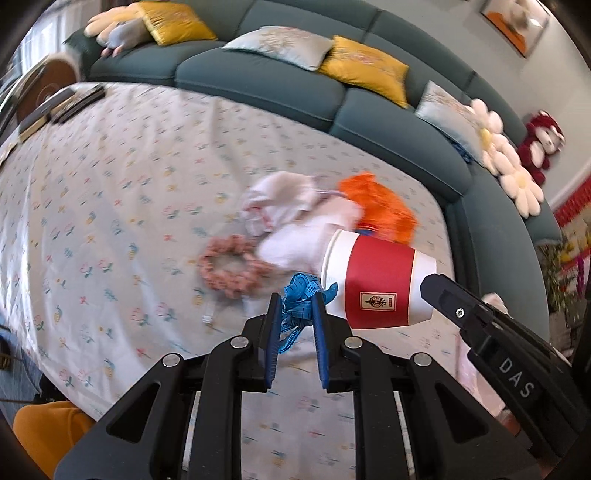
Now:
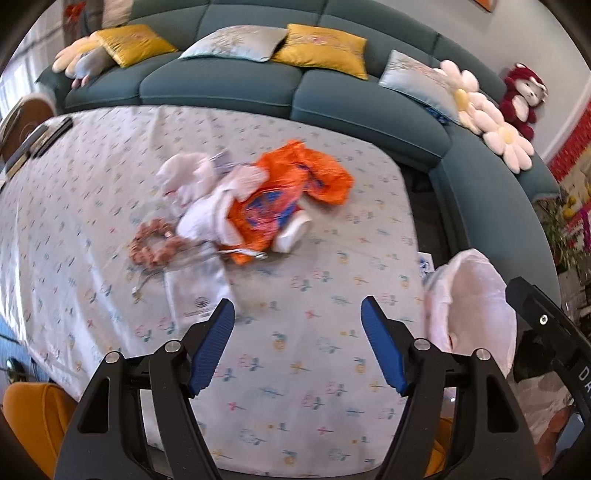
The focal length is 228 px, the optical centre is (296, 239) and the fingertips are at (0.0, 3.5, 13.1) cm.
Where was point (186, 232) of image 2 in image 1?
[273, 257]
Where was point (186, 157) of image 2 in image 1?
[290, 177]
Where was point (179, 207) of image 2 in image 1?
[262, 227]
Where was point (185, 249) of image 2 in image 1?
[268, 276]
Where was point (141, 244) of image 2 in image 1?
[214, 263]
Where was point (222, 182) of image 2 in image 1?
[321, 211]
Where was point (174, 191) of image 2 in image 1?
[259, 208]
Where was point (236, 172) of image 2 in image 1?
[338, 204]
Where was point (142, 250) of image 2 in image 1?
[219, 272]
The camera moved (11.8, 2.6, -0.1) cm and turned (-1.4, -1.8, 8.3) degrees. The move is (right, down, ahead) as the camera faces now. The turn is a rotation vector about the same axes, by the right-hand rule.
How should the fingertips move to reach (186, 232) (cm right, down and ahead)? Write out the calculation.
Match in image 1: (273, 257)
Lens distortion: too large to triangulate
Estimated depth ≈ 25.2 cm
Right of the camera ≈ -13.2 cm
Down from the camera ≈ -0.9 cm
Offset = (right, down, depth) − fingertips = (-13.2, -0.9, 25.2) − (0.0, 3.5, 13.1) = (-13.2, -4.4, 12.1) cm
Between the fingers? no
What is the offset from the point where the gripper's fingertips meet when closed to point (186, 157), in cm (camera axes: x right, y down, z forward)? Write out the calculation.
Match in image 1: (290, 177)
Lens distortion: too large to triangulate
Estimated depth ≈ 22.8 cm
Right of the camera ≈ -12.6 cm
Down from the camera ≈ -9.4 cm
Offset = (right, down, depth) − fingertips = (-12.6, -9.4, 22.8) − (0.0, 3.5, 13.1) = (-12.6, -12.9, 9.7) cm
Between the fingers? no
